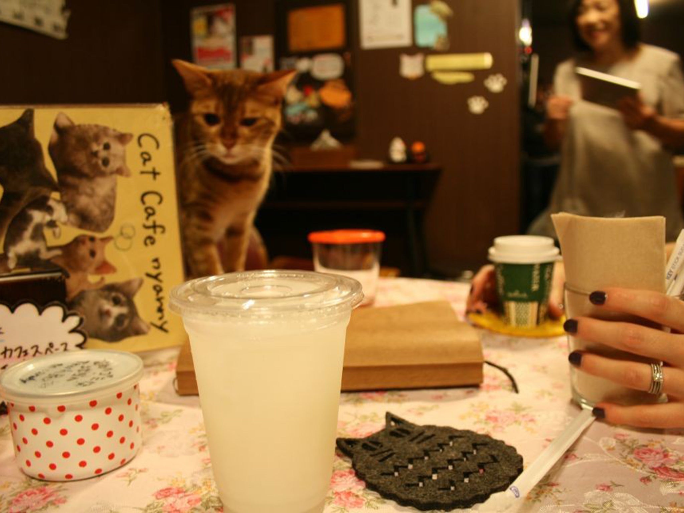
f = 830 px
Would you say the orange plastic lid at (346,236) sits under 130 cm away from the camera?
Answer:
yep
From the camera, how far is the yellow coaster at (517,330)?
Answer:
85.5 cm
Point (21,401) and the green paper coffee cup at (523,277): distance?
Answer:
48.9 cm
